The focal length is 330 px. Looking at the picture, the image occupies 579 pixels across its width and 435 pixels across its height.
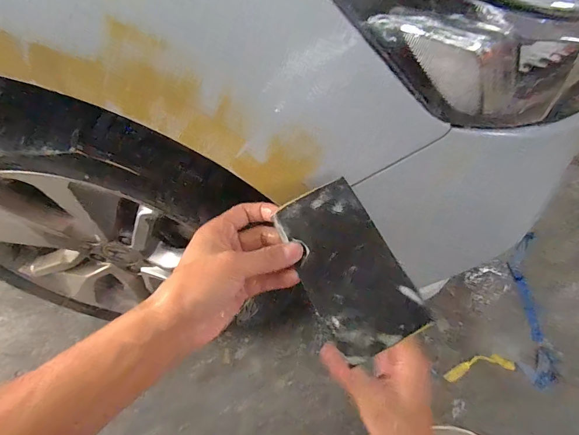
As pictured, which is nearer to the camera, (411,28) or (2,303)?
(411,28)

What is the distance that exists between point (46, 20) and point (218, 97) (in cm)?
12.3

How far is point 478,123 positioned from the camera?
0.324 metres

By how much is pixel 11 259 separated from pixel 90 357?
0.545 metres

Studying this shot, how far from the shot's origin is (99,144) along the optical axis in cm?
33.9

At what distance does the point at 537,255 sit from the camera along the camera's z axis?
1095mm

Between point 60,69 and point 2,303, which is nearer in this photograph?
point 60,69

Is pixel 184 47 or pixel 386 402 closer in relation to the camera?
pixel 184 47

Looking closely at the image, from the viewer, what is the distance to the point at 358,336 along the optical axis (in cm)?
24.2

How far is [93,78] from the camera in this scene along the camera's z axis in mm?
249

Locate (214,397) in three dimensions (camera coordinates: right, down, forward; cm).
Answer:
(-17.0, 40.6, 74.7)

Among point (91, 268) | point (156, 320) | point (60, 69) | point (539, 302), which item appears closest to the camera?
point (156, 320)

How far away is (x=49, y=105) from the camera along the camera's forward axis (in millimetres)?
312

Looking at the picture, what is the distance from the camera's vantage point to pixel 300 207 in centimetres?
28.7

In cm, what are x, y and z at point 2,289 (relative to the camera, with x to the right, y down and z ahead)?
(-73.7, 18.3, 84.8)

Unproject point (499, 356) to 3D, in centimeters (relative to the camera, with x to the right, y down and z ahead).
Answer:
(52.4, 34.7, 82.4)

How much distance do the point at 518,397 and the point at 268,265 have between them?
87.5 centimetres

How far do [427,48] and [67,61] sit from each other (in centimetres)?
28.0

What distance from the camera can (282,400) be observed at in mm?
737

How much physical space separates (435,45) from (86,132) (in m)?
0.332

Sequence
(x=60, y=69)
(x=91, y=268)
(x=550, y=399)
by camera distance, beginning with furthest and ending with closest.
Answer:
(x=550, y=399)
(x=91, y=268)
(x=60, y=69)

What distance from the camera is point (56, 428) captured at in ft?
0.710

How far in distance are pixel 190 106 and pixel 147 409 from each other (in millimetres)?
701
